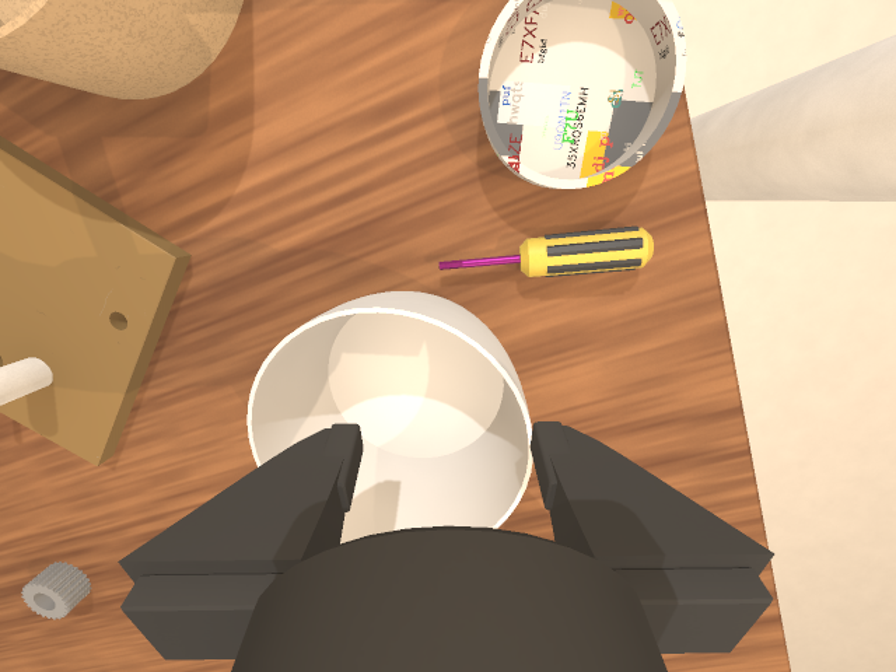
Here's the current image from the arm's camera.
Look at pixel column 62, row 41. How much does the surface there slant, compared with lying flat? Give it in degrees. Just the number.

90

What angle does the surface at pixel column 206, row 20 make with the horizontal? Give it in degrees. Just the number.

90

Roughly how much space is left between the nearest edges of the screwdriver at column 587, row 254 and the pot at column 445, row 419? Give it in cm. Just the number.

1.1

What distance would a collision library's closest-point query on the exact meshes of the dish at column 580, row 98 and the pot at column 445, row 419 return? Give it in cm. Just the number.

5.3

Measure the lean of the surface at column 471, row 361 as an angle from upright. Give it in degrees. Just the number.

90

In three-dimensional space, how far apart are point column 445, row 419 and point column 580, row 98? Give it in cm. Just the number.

14.6

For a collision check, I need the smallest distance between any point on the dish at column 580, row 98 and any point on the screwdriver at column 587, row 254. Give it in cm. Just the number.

1.6

